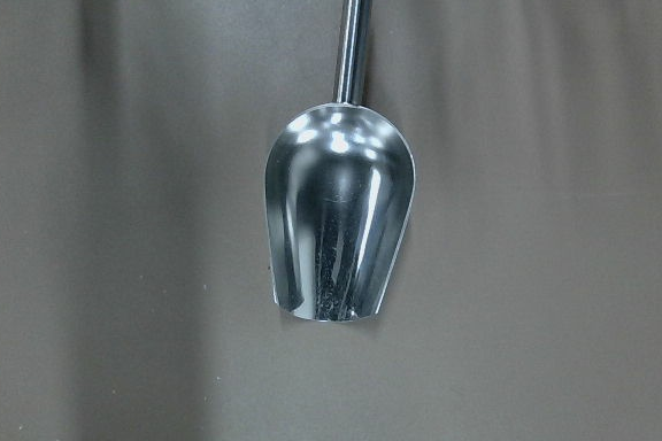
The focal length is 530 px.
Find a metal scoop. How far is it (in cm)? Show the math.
Position in the image: (339, 165)
Edges: (278, 137), (402, 137)
Apparent size = 402 − 278 = 124 px
Physical size ≈ 7.8 cm
Distance = focal length × physical size ÷ apparent size = 530 × 7.8 ÷ 124 = 33.3 cm
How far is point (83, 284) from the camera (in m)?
0.361
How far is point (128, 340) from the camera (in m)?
0.362
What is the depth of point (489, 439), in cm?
38.0
